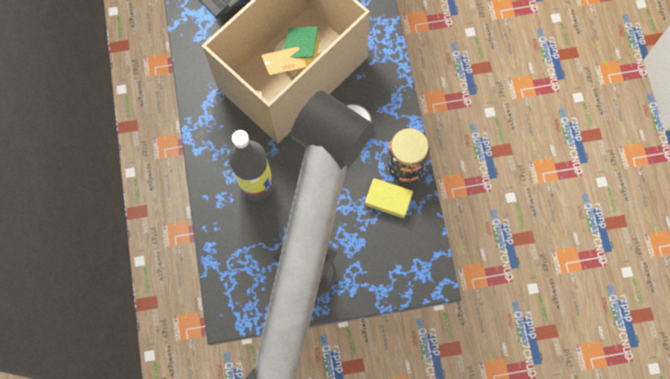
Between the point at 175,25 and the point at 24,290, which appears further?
the point at 175,25

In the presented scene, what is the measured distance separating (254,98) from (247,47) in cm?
21.3

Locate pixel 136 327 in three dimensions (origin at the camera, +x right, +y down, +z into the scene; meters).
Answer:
(-0.641, 0.445, 2.722)

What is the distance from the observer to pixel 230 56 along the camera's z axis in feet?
6.222

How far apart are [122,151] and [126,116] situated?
0.132 meters

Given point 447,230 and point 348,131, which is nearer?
point 348,131

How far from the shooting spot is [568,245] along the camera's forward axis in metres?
2.790

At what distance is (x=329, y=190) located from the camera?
48.44 inches

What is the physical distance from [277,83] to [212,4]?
0.261 metres

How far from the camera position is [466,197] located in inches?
112.05

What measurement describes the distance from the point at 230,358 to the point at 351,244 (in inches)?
39.76

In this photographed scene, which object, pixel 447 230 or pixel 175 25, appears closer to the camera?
pixel 175 25

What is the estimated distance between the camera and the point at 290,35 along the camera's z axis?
191.3 centimetres

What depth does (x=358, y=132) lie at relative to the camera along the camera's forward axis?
1211 mm

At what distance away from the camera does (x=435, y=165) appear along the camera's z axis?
9.453 feet

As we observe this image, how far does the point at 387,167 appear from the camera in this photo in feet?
6.253

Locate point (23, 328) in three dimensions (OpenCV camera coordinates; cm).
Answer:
(-63.6, 28.4, 171.9)
